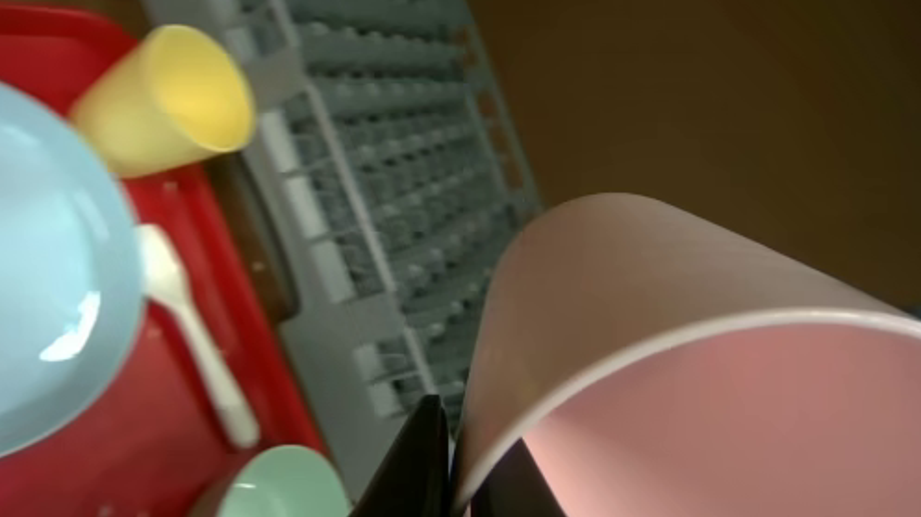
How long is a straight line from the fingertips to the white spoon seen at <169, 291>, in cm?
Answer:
32.6 cm.
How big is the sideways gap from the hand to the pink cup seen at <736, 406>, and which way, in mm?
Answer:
56 mm right.
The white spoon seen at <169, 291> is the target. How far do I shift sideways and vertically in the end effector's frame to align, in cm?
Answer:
18.1 cm left, 13.4 cm down.
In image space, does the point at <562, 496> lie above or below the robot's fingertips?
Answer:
Below.
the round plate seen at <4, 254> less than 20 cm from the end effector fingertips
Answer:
No.
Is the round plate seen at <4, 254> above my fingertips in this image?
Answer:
Yes.
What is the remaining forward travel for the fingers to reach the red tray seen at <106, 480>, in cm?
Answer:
14.4 cm.
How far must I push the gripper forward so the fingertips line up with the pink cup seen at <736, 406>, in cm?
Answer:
2.1 cm.
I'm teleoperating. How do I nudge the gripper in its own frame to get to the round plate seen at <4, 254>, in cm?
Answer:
22.9 cm left, 7.8 cm down, 18.6 cm forward.
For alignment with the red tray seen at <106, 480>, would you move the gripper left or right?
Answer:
Left.
